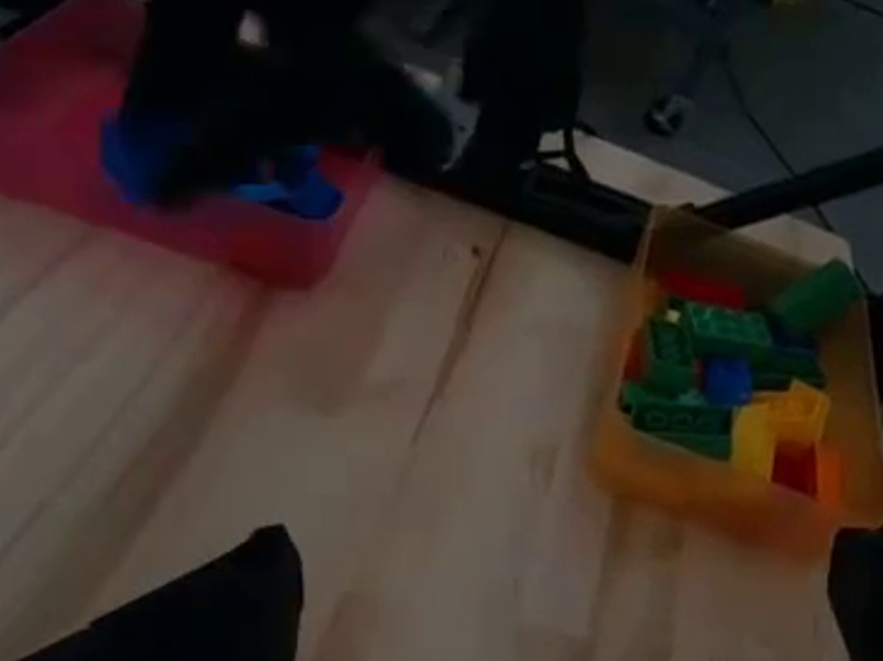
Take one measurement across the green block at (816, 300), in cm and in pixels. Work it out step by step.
Actual size ≈ 6.6 cm
Opposite edges: (782, 321), (855, 278)
Size in the image = √((855 - 782)² + (321 - 278)²) = 85 px
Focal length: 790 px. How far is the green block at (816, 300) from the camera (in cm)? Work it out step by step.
Distance = focal length × actual size / size in the image = 790 × 6.6 / 85 = 61.3 cm
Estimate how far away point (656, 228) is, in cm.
63.2
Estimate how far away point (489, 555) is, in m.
0.456
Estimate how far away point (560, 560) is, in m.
0.466
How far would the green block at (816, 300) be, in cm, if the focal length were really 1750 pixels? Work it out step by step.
Distance = focal length × actual size / size in the image = 1750 × 6.6 / 85 = 135.9 cm
